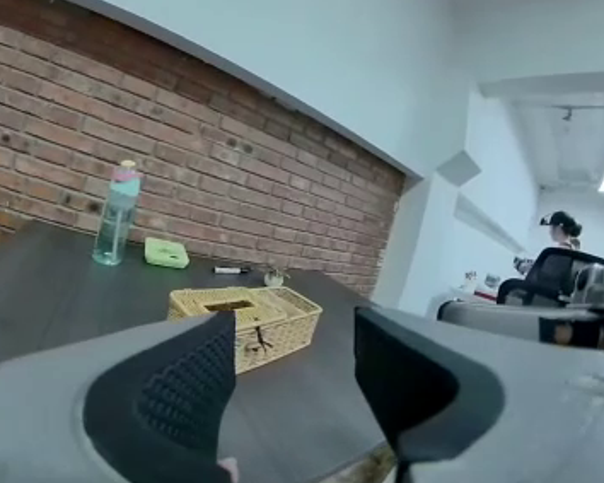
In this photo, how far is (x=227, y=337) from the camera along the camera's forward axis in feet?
0.319

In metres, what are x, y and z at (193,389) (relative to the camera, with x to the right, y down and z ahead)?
(-0.033, 0.048, 0.075)

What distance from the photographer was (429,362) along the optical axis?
65 mm

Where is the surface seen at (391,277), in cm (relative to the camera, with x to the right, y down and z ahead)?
(55.0, 23.3, 157.3)

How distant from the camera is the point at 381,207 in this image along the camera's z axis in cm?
149.7

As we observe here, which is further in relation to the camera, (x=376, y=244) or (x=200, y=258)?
(x=376, y=244)

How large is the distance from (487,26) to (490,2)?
0.251 metres

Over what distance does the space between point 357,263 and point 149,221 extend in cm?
110.5

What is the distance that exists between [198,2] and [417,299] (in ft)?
6.203

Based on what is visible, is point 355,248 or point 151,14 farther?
point 355,248

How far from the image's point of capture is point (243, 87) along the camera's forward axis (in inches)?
33.18

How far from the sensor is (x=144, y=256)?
74.0 centimetres

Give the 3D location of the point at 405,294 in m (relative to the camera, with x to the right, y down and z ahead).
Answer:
(0.620, 0.335, 1.528)

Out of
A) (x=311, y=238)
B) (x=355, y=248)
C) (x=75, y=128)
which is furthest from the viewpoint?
(x=355, y=248)

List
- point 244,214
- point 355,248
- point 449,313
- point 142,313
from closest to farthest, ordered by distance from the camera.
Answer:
point 449,313 → point 142,313 → point 244,214 → point 355,248

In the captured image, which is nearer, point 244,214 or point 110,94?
point 110,94

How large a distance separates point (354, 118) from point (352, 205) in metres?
0.476

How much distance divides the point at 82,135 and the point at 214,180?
18.50 inches

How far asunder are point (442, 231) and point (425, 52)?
117.4cm

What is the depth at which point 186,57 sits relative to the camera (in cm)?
69.5

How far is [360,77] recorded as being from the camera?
3.211 feet

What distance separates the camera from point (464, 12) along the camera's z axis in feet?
4.168

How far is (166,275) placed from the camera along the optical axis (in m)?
0.686
